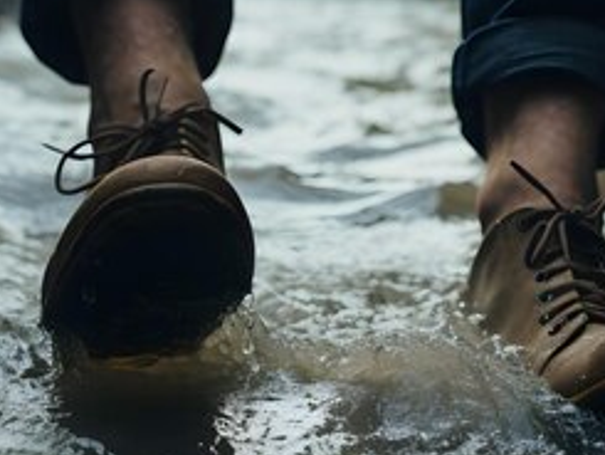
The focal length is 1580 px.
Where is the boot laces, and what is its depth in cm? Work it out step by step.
Pixel: (144, 137)
Edge pixels: (53, 174), (221, 114)
Span in the image = √((221 − 53)² + (174 − 114)²) = 178 px
Actual span ≈ 11.1 cm
Distance from the camera = focal length × actual span / span in the image = 1580 × 11.1 / 178 = 98.5 cm
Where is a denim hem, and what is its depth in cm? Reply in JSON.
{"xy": [561, 58], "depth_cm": 104.0}
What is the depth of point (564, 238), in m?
0.949
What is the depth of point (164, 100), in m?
1.000
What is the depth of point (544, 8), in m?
1.068
